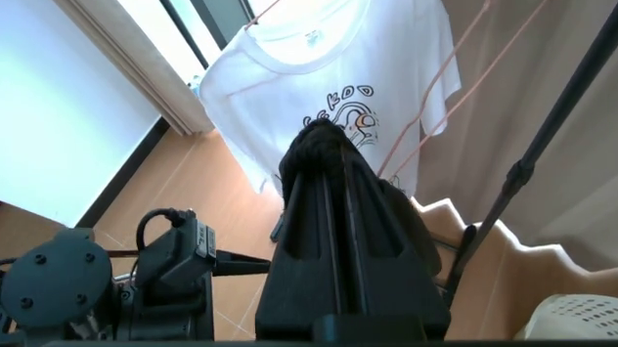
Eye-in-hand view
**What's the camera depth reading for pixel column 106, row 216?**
approximately 176.2 cm

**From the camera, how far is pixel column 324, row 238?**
approximately 8.6 cm

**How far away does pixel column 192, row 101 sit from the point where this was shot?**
approximately 163.6 cm

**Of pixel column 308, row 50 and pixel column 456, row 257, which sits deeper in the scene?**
pixel column 456, row 257

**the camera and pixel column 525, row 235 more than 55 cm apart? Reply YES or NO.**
YES

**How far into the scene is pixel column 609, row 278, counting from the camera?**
approximately 115.5 cm

